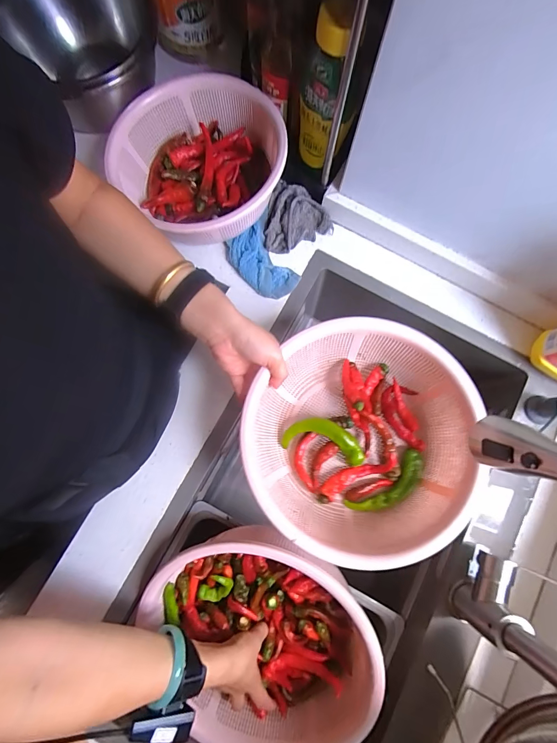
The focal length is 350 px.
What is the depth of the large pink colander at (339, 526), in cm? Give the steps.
Edges: (364, 317), (364, 571)
True span ≈ 32.4 cm
Span in the image = 571 - 317 = 254 px
Distance = focal length · true span / span in the image = 350 · 32.4 / 254 = 44.6 cm
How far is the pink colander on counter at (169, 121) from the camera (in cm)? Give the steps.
Edges: (104, 156), (287, 156)
True span ≈ 26.8 cm
Span in the image = 287 - 104 = 183 px
Distance = focal length · true span / span in the image = 350 · 26.8 / 183 = 51.3 cm
